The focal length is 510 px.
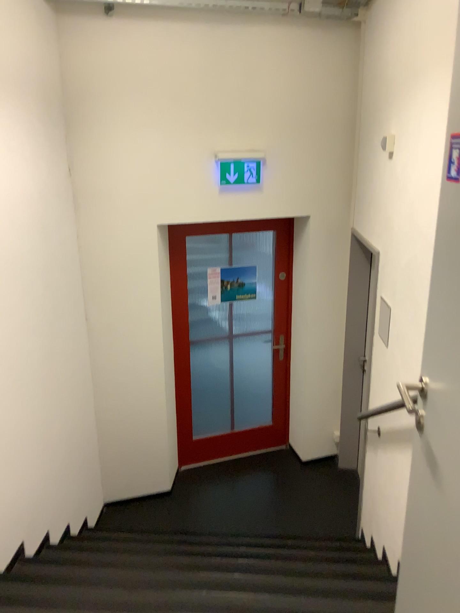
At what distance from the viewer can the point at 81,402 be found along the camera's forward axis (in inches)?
132

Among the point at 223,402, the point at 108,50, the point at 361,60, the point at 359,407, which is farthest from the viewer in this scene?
the point at 223,402

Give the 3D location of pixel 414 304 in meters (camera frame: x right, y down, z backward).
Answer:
(0.74, 0.02, -2.04)

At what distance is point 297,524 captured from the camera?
354 centimetres

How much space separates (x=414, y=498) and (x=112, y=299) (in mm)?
2602

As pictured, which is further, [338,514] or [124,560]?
[338,514]

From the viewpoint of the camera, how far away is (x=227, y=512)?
12.2 feet

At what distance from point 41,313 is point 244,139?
1.77m

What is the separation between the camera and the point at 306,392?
4.12 meters

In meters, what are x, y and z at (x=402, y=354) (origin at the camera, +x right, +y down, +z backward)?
(0.79, 0.25, -2.32)

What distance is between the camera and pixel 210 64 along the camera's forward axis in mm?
3238

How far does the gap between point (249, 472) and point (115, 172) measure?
103 inches

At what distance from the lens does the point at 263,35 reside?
3297mm

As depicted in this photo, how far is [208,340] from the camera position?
4219 millimetres

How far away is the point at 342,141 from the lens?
12.1 feet

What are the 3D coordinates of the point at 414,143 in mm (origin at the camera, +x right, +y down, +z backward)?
(766, -645, -2098)

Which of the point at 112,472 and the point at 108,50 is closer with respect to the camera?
the point at 108,50

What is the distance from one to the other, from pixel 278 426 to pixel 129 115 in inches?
112

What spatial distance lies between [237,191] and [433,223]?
87.8 inches

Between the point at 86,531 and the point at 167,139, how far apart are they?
2.57 meters

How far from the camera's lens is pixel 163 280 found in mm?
3781

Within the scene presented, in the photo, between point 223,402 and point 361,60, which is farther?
point 223,402

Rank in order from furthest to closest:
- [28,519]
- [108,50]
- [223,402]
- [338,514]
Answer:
1. [223,402]
2. [338,514]
3. [108,50]
4. [28,519]
